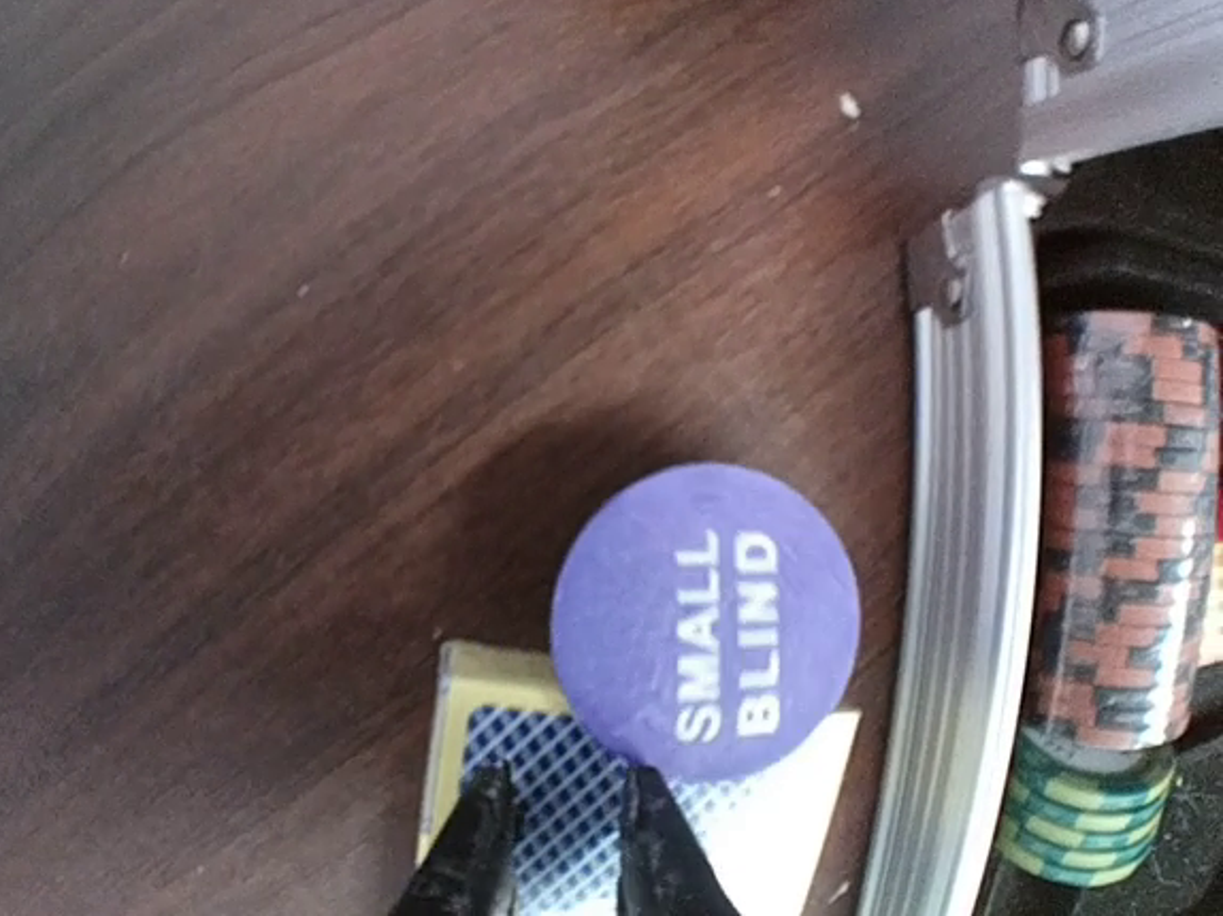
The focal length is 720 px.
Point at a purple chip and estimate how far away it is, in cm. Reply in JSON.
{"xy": [704, 616], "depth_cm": 8.8}
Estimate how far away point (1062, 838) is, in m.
0.085
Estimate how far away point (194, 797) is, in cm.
10.9
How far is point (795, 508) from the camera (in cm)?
9.1
